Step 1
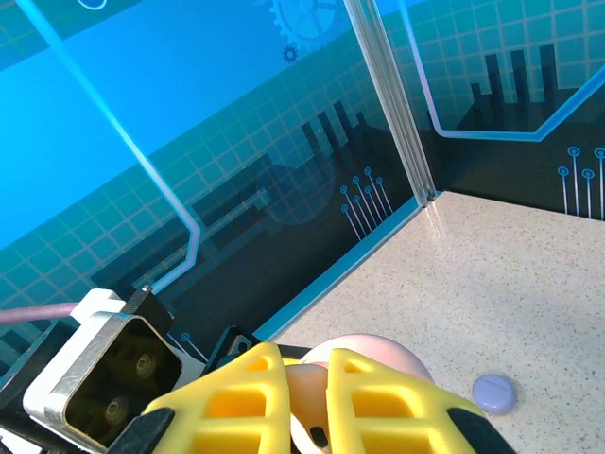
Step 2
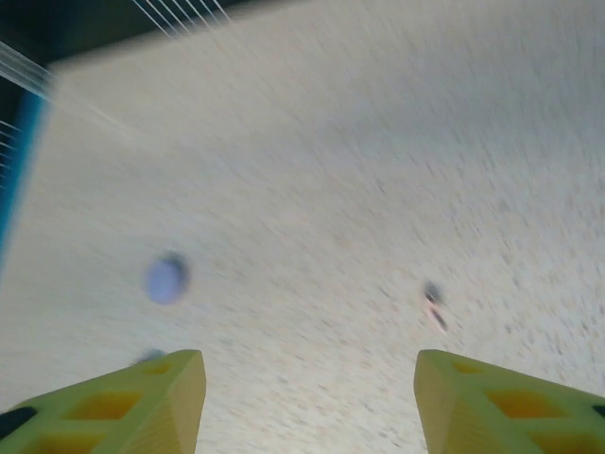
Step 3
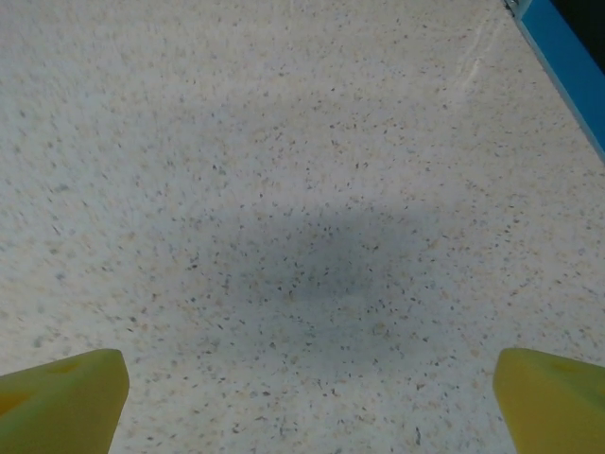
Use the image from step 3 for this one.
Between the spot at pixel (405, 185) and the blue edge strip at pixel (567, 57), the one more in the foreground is the spot at pixel (405, 185).
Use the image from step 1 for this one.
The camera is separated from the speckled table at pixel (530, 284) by 574mm.
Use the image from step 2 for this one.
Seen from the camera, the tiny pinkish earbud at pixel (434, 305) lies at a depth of 301mm.
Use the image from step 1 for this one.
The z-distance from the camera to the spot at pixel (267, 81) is 679mm.
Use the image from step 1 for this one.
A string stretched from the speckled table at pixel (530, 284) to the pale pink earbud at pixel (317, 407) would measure 601mm.
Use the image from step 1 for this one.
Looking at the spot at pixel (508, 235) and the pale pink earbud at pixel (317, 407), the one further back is the spot at pixel (508, 235).
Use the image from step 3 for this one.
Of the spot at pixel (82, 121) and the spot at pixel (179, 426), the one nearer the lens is the spot at pixel (179, 426).
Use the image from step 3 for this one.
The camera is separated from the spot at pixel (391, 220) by 245mm.
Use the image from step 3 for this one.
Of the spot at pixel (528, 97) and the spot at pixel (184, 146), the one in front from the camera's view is the spot at pixel (184, 146).
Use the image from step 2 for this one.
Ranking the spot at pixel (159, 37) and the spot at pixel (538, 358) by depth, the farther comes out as the spot at pixel (159, 37).
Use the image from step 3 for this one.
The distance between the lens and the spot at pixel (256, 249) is 227mm.
